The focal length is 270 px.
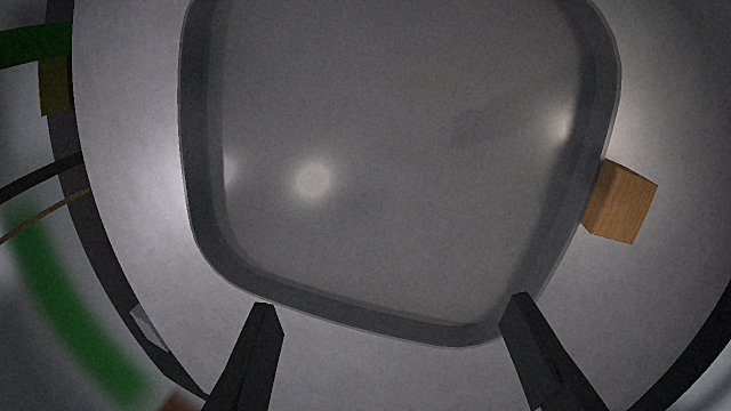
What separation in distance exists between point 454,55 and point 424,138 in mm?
56

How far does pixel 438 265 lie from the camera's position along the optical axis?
20.0cm

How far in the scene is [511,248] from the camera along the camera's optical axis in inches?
7.09

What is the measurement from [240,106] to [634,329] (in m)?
0.465

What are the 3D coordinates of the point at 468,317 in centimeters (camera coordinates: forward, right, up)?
(21.5, 9.1, -9.9)

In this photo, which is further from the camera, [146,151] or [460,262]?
[146,151]

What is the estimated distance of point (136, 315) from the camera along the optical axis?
176.4 cm

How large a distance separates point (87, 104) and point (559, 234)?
0.578 metres

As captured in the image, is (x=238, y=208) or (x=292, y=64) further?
(x=238, y=208)

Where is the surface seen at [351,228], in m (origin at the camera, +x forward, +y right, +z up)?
(0.203, -0.011, -0.018)

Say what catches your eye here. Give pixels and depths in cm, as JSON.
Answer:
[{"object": "tray", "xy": [393, 153], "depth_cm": 17.3}, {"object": "block", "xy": [618, 203], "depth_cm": 11.0}]

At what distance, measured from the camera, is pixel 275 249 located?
230 millimetres

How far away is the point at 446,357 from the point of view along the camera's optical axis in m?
0.247

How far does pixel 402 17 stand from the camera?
13.6 cm

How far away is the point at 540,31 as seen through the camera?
0.118 meters

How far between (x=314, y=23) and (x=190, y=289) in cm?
35.2

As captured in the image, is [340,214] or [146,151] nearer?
[340,214]

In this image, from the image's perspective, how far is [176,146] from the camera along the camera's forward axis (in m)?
0.217
